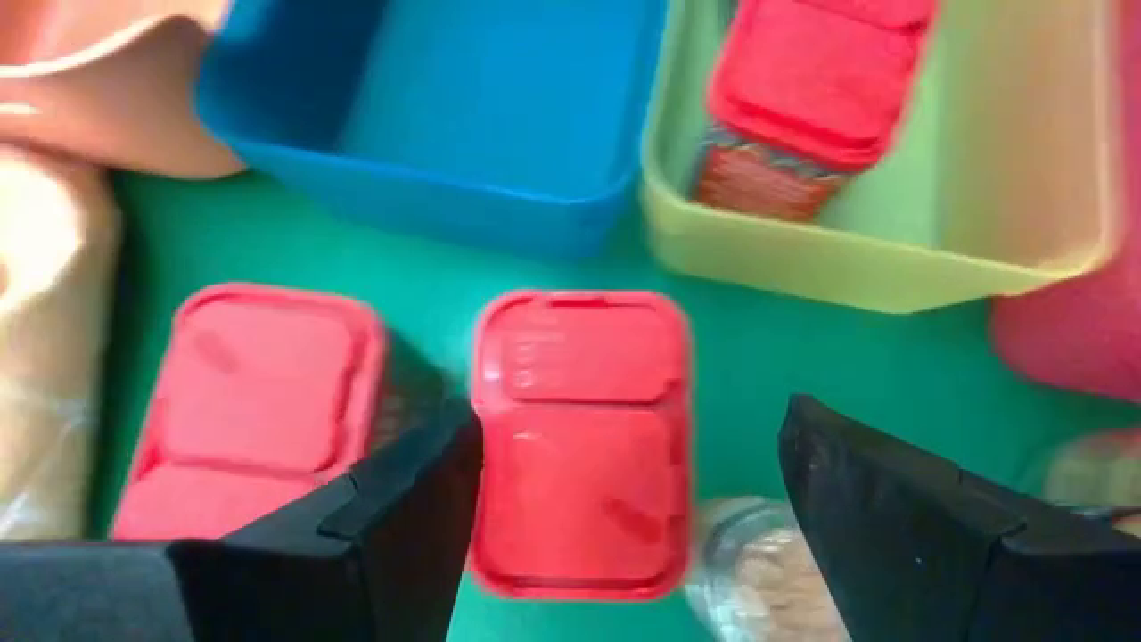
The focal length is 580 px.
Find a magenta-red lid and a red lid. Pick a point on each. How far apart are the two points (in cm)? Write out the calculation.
Magenta-red lid: at (813, 72), depth ≈ 14.3 cm
Red lid: at (580, 382), depth ≈ 12.6 cm
Offset across the image ≈ 9.6 cm
Depth offset = 14.3 − 12.6 = 1.7 cm
Distance = √(offset across the image² + depth offset²) = √(9.6² + 1.7²) = 9.7 cm
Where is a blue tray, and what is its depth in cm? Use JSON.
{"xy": [441, 113], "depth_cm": 23.6}
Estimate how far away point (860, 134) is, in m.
0.141
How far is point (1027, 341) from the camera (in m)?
0.197
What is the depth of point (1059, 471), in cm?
19.1
